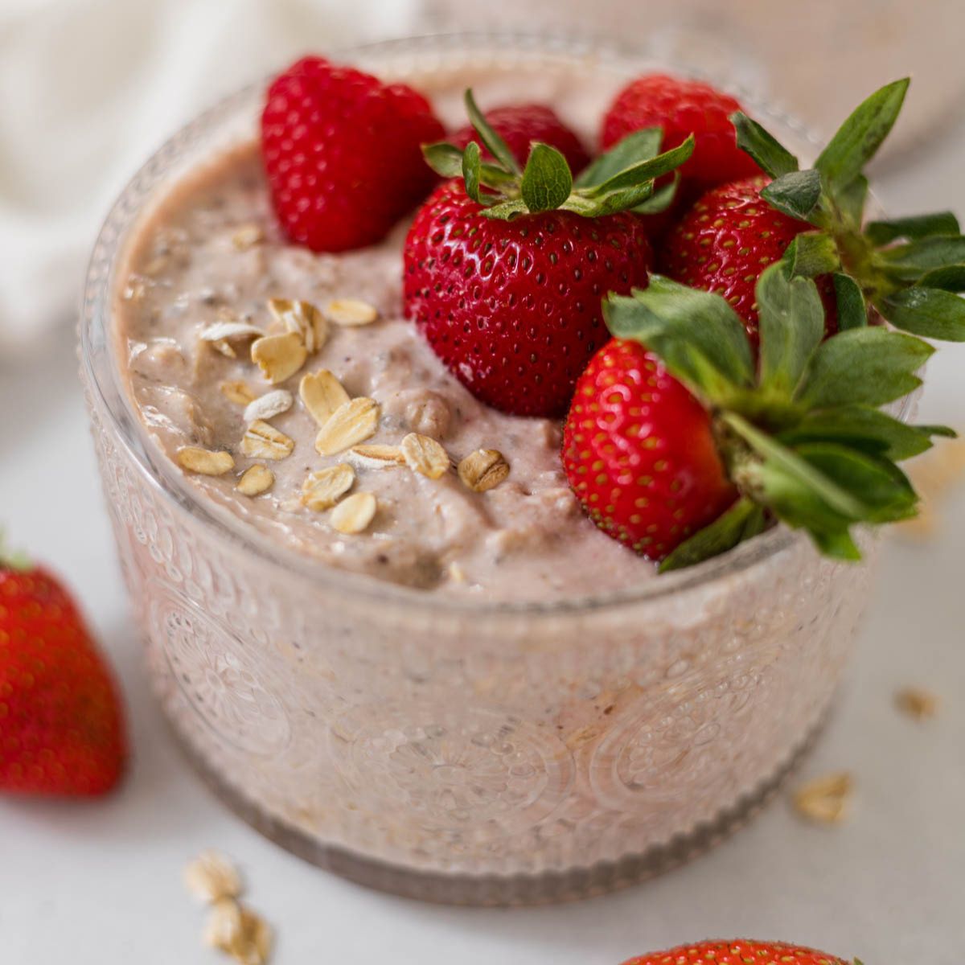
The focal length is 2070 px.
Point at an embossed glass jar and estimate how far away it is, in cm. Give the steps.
Pixel: (439, 672)
Endpoints: (80, 325), (717, 835)
Size in the image = sqrt((717 - 80)**2 + (835 - 325)**2) = 816 px
Real size ~ 9.4 cm
Distance from the camera = focal length * real size / size in the image = 2070 * 9.4 / 816 = 23.8 cm
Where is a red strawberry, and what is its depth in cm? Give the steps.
Pixel: (525, 261)
Endpoints: (464, 383), (629, 140)
Size in the image = sqrt((629 - 464)**2 + (383 - 140)**2) = 294 px
Real size ~ 3.4 cm
Distance from the camera = focal length * real size / size in the image = 2070 * 3.4 / 294 = 23.9 cm
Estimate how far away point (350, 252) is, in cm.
26.5
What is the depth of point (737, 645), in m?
0.231
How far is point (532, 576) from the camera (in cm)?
22.6
